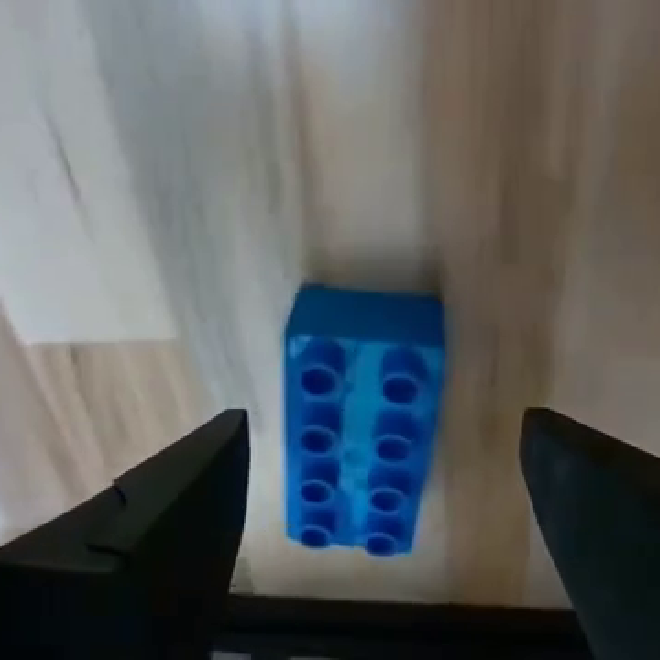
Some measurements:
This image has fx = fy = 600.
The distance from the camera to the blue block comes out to 5 inches.
